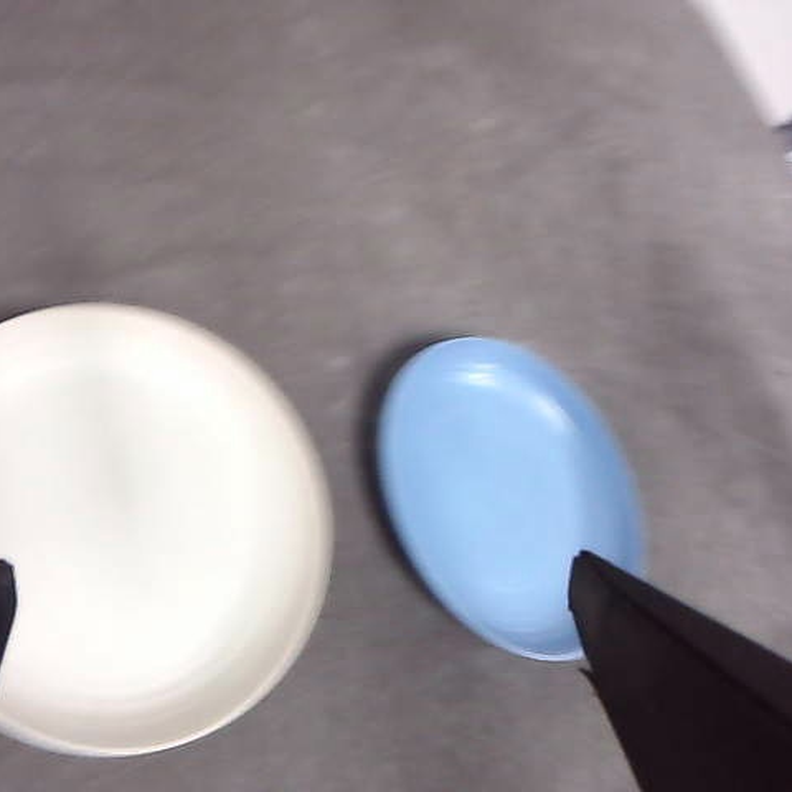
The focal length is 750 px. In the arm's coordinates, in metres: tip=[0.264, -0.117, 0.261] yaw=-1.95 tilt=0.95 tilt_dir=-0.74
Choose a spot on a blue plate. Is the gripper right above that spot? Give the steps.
Blue plate: at (507, 497)
Going straight down, the gripper lands at: (47, 721)
Gap right in the picture ≈ 0.263 m
Gap up in the picture ≈ 0.140 m
Picture right, in the arm's axes = (cos(yaw), sin(yaw)) = (cos(-1.95), sin(-1.95)) = (-0.370, -0.929)
Picture up, in the arm's axes = (-sin(yaw), cos(yaw)) = (0.929, -0.370)
Move = gap right × picture right + gap up × picture up = 0.263 × (-0.370, -0.929) + 0.140 × (0.929, -0.370) = (0.033, -0.296) m
Target = tip + move = (0.264, -0.117) + (0.033, -0.296) = (0.297, -0.413) m
Length of the move = √(0.033² + (-0.296)²) = 0.298 m
Lined up (within 0.02 m)? 0.298 ≥ 0.02, so no
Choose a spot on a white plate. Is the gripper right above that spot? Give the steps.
White plate: at (111, 520)
Going straight down, the gripper lands at: (47, 721)
Gap right in the picture ≈ 0.016 m
Gap up in the picture ≈ 0.089 m
Picture right, in the arm's axes = (cos(yaw), sin(yaw)) = (cos(-1.95), sin(-1.95)) = (-0.370, -0.929)
Picture up, in the arm's axes = (-sin(yaw), cos(yaw)) = (0.929, -0.370)
Move = gap right × picture right + gap up × picture up = 0.016 × (-0.370, -0.929) + 0.089 × (0.929, -0.370) = (0.077, -0.048) m
Target = tip + move = (0.264, -0.117) + (0.077, -0.048) = (0.341, -0.165) m
Length of the move = √(0.077² + (-0.048)²) = 0.091 m
Lined up (within 0.02 m)? 0.091 ≥ 0.02, so no
